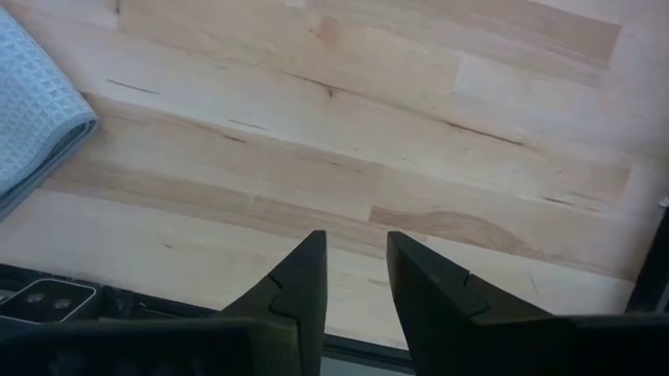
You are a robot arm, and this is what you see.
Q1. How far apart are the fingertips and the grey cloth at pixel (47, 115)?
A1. 0.229 m

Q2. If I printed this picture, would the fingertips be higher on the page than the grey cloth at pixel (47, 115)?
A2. no

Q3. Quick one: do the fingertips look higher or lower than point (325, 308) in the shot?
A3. higher

